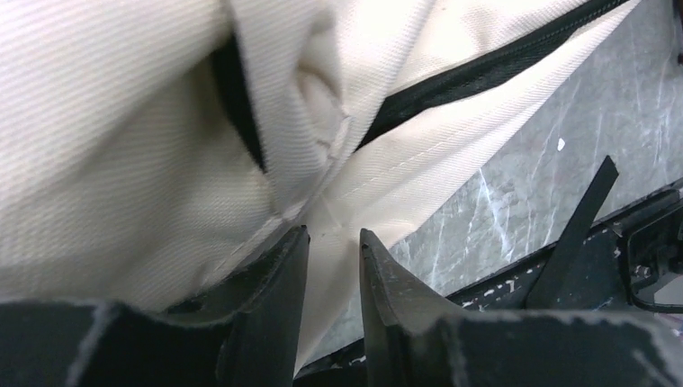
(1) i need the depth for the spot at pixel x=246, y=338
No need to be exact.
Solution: 6 centimeters
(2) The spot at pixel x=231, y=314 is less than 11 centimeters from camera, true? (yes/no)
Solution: Yes
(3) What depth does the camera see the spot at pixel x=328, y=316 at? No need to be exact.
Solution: 18 centimeters
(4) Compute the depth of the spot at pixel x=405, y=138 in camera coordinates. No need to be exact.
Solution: 14 centimeters
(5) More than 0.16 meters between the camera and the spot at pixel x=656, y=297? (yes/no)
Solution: Yes
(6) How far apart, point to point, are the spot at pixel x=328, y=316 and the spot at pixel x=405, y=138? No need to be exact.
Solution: 9 centimeters
